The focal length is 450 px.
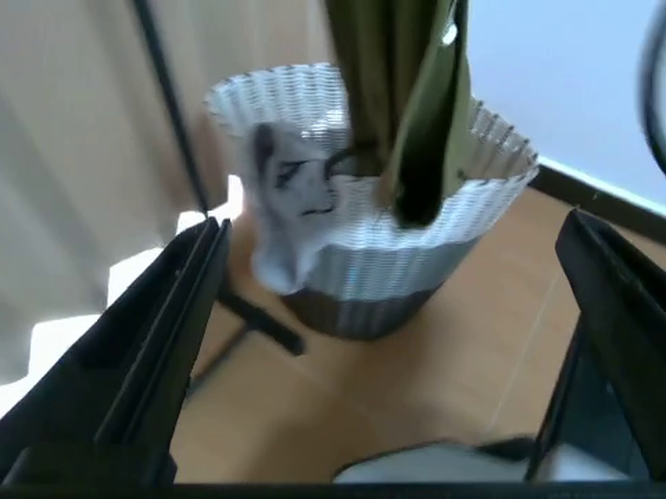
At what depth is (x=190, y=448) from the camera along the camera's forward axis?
2.696ft

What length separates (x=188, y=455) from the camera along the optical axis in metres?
0.814

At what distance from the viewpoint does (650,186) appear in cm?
108.2

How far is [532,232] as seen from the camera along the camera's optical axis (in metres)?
1.128

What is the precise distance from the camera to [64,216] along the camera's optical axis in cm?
81.1

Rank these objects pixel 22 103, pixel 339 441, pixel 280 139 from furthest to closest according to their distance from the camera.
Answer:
pixel 339 441 → pixel 22 103 → pixel 280 139

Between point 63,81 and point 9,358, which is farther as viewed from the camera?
point 9,358

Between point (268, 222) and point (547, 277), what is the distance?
747 mm

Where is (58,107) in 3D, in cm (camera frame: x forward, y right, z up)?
(71.3, -42.2, 22.0)

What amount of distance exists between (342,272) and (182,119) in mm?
336

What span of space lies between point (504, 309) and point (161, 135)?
0.800 meters

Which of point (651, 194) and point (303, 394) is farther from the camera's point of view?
point (651, 194)

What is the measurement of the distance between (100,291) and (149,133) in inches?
13.65

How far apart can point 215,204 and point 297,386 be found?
50.4 cm

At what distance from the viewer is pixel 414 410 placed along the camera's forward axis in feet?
2.786

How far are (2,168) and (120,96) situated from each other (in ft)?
0.700

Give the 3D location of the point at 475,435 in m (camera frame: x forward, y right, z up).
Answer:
(0.821, 0.261, -0.344)

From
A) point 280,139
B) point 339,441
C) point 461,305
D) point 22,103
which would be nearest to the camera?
point 280,139

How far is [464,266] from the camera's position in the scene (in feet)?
3.444

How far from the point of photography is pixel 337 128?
0.904m

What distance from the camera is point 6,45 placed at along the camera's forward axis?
61.7 centimetres

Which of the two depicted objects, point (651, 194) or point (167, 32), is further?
point (651, 194)

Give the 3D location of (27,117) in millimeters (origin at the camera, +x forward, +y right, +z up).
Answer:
(686, -452, 196)
